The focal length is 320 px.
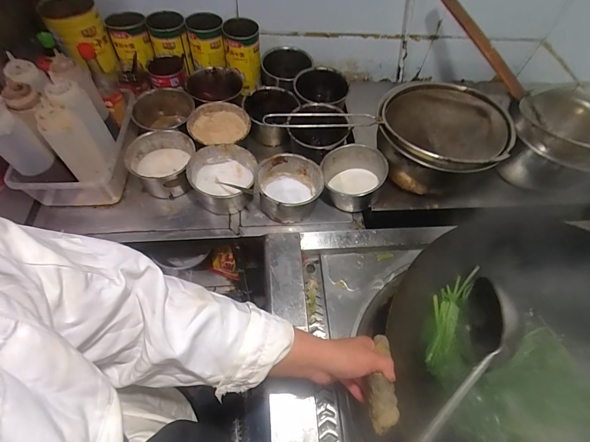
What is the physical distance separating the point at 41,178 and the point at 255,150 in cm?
48.9

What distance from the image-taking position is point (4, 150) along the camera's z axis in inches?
23.33

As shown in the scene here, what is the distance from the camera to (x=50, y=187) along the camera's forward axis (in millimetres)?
673

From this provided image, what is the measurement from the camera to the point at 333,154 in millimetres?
778

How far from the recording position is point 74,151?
0.62 metres

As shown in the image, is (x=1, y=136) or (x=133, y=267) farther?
(x=1, y=136)

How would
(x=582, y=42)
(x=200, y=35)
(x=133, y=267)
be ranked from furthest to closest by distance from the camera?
(x=582, y=42)
(x=200, y=35)
(x=133, y=267)

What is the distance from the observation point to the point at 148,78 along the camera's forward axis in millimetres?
844

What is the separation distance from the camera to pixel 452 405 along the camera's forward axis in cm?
38.7

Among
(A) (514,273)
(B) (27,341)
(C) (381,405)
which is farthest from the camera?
(A) (514,273)

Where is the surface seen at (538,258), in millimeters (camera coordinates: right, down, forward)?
(368, 57, 484)

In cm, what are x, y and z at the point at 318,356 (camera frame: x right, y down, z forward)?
(3.0, 17.2, 40.6)

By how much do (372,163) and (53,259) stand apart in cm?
68.2

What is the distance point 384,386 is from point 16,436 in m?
0.38

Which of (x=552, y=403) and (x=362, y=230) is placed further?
(x=362, y=230)

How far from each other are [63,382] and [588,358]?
773mm

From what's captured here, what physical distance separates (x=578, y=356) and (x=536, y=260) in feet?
0.81

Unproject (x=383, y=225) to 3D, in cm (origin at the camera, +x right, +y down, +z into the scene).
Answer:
(20.7, 1.0, 75.4)

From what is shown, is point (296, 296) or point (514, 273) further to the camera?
point (296, 296)

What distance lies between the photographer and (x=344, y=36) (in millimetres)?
980

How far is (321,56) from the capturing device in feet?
3.29

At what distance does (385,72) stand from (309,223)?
0.64m

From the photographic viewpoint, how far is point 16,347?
19.3 cm
